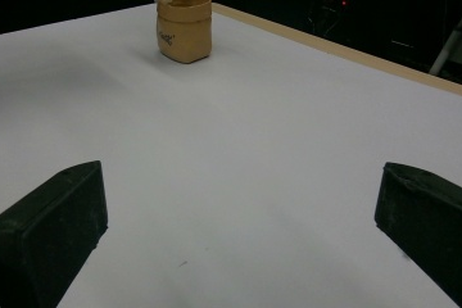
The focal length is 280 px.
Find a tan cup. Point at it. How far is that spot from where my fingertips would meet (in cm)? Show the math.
Where the fingertips would meet: pixel (238, 169), depth ≈ 11.2 cm
Tan cup: pixel (184, 22), depth ≈ 36.2 cm
Ahead = object depth − fingertip depth = 36.2 − 11.2 = 25.0 cm
Right of the fingertips ≈ -5.1 cm
Down from the fingertips ≈ -17.7 cm
Total distance = √(ahead² + right² + down²) = √(25.0² + (-5.1)² + (-17.7)²) = 31.1 cm
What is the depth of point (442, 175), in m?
0.244
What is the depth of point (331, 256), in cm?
18.9
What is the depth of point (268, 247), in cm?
19.4
